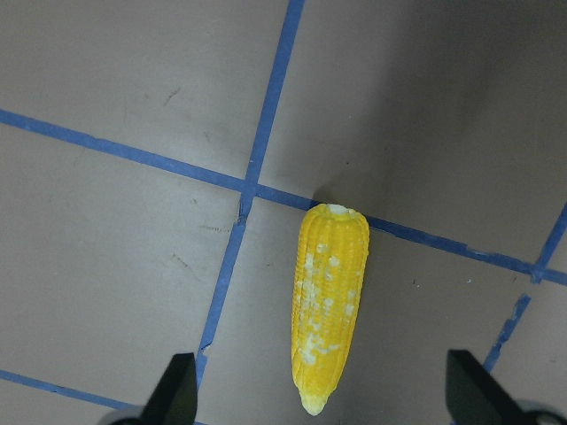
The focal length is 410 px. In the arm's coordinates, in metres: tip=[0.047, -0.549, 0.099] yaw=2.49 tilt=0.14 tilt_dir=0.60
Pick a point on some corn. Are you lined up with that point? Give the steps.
Corn: pixel (333, 234)
Spot straight below the gripper: (313, 263)
Error right in the picture ~ 0.012 m
Error up in the picture ~ 0.019 m
Picture right, in the arm's axes = (cos(yaw), sin(yaw)) = (cos(2.49), sin(2.49)) = (-0.795, 0.606)
Picture up, in the arm's axes = (-sin(yaw), cos(yaw)) = (-0.606, -0.795)
Move = error right * picture right + error up * picture up = 0.012 * (-0.795, 0.606) + 0.019 * (-0.606, -0.795) = (-0.021, -0.008) m
Target = tip + move = (0.047, -0.549) + (-0.021, -0.008) = (0.026, -0.557) m
Distance to move = sqrt((-0.021)**2 + (-0.008)**2) = 0.022 m
Lined up (within 0.02 m)? 0.022 >= 0.02, so no
